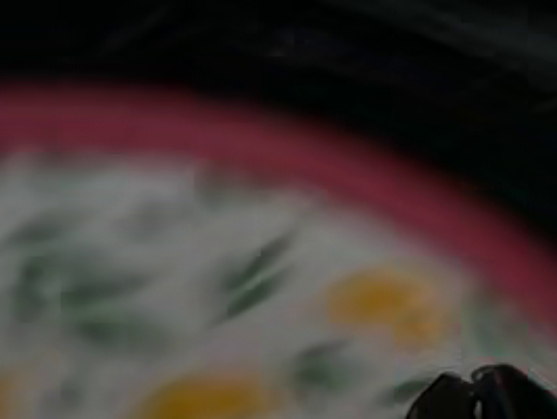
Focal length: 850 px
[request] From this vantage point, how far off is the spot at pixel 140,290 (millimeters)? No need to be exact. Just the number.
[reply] 142
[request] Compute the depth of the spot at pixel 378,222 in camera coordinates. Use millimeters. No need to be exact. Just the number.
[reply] 142
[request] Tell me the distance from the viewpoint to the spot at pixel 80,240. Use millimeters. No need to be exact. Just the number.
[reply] 145
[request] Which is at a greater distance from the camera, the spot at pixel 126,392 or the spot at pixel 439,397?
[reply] spot at pixel 126,392
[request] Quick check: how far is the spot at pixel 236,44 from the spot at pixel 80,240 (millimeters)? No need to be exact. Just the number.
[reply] 95
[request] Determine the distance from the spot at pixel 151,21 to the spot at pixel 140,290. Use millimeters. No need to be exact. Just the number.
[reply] 107
